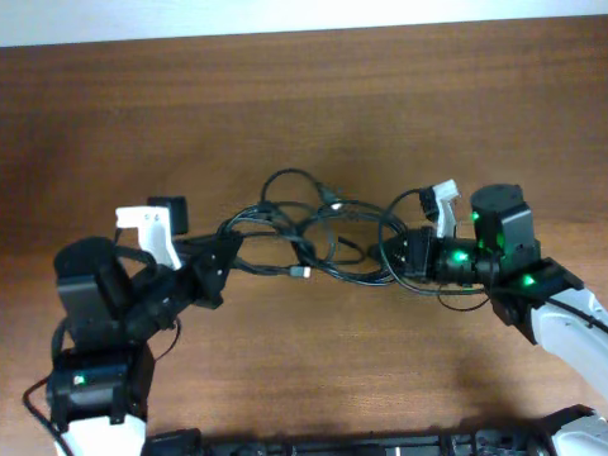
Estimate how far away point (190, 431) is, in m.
0.713
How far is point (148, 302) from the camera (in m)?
0.597
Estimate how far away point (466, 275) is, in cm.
70.6
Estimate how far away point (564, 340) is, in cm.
56.6
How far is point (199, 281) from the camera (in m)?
0.618
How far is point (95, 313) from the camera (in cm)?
53.1
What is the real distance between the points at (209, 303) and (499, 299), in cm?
31.8
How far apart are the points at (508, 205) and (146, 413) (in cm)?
42.7
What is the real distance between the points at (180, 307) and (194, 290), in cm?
2.3
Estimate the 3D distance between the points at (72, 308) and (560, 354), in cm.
47.2
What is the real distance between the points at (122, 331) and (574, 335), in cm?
42.8
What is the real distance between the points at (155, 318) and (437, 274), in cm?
34.0
